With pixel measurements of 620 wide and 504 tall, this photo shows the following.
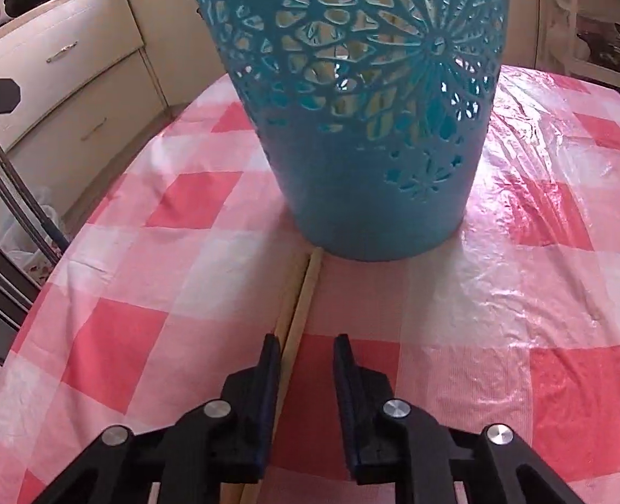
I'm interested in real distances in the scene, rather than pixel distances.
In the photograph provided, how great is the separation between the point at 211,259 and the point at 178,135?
0.168 meters

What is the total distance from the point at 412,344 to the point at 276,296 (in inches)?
2.53

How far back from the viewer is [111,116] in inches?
42.06

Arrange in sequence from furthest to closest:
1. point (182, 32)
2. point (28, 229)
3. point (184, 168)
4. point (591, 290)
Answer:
1. point (182, 32)
2. point (28, 229)
3. point (184, 168)
4. point (591, 290)

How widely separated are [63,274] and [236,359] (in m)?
0.153

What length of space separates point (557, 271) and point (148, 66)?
5.055 feet

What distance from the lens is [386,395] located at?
0.282 feet

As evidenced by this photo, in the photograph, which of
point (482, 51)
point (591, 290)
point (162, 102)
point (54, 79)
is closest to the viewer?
point (482, 51)

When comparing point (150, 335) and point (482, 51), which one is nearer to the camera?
point (482, 51)

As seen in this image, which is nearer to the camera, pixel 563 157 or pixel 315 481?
pixel 315 481

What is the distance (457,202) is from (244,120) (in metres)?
0.204

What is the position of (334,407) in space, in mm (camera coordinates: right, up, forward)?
(9, -57, 115)

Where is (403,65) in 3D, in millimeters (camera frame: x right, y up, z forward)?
(26, 53, 82)

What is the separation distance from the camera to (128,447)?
0.060 metres

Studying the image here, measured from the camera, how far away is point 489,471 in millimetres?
55

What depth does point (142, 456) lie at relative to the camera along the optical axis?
2.49 inches

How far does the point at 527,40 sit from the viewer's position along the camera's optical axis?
71.9 centimetres

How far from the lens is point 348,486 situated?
0.309 feet

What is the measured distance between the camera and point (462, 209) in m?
0.150

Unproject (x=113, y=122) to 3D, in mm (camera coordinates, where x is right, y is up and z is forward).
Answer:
(-766, 512, 1085)

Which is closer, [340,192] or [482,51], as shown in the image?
[482,51]

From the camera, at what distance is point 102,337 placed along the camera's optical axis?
151 millimetres

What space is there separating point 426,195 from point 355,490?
0.112 m
